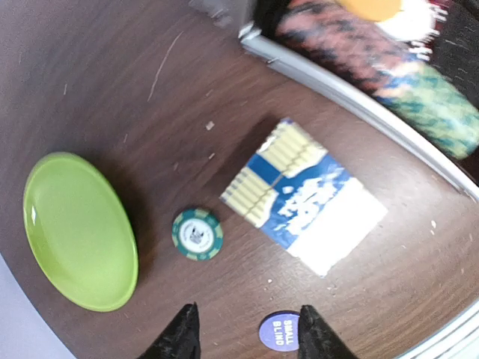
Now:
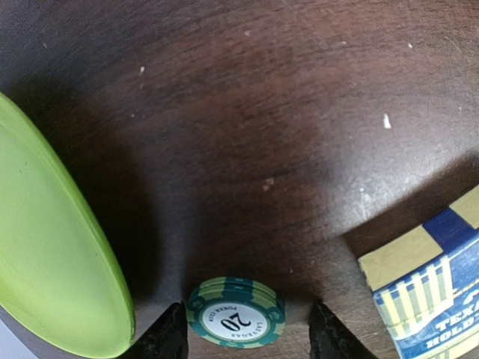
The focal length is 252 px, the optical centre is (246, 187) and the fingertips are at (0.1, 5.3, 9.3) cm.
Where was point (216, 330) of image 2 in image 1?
[190, 247]
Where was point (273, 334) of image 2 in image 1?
[217, 238]
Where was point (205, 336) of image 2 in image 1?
[187, 254]
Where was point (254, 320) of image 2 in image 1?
[203, 230]
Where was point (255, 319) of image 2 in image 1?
[204, 228]
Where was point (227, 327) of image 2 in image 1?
[194, 242]
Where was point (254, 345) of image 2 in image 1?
[214, 252]
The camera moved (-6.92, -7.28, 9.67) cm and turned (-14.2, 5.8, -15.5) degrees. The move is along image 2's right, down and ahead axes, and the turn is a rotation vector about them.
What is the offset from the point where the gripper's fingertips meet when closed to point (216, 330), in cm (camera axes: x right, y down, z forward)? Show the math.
In image 1: (190, 247)
Lens distortion: large, but it has little effect on this depth
With the camera's turn undone = (190, 247) rotated by (14.2, -5.8, 15.5) degrees = (158, 164)
Shift in y = 164 - 330 = -166 px
Pixels from centre = 164 - 187 = -23 px
Depth = (focal length · move down - pixels from centre · move ahead) / shift = (252 · (-7.28) - (-23) · 9.67) / (-166) = (-1834.56 - (-222.41)) / (-166) = -1612.15 / (-166) = 9.7 cm
Right of the camera ≈ -1.3 cm
Down from the camera ≈ 6.2 cm
Offset = (right, down, depth) - fingertips = (-1.3, 6.2, 9.7) - (0.1, 5.3, 9.3) = (-1.4, 0.9, 0.4) cm
Between the fingers? maybe
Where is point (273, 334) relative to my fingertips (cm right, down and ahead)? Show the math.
In image 1: (217, 238)
Lens distortion: too large to triangulate
Depth ≈ 8.8 cm
Right of the camera ≈ 1.1 cm
Down from the camera ≈ 5.9 cm
Offset = (right, down, depth) - fingertips = (1.1, 5.9, 8.8) - (0.1, 5.3, 9.3) = (1.0, 0.6, -0.5) cm
Between the fingers? yes
